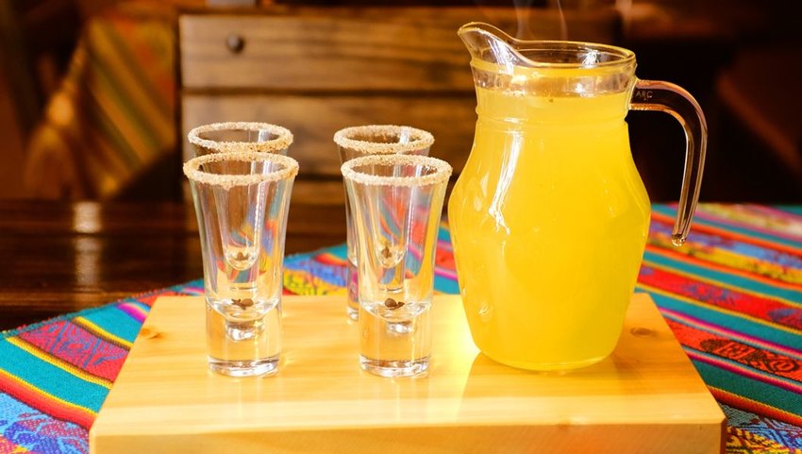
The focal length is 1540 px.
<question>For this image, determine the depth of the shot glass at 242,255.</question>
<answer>Maybe 71.5 cm.</answer>
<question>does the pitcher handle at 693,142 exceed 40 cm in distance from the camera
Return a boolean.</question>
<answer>true</answer>
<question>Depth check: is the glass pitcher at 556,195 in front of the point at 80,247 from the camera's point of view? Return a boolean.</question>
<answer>true</answer>
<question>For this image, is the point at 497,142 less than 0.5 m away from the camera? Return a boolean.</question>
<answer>false</answer>
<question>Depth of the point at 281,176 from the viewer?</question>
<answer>Somewhere near 69.6 cm.</answer>
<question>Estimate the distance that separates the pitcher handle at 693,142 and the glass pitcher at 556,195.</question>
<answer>It's about 9.2 cm.</answer>
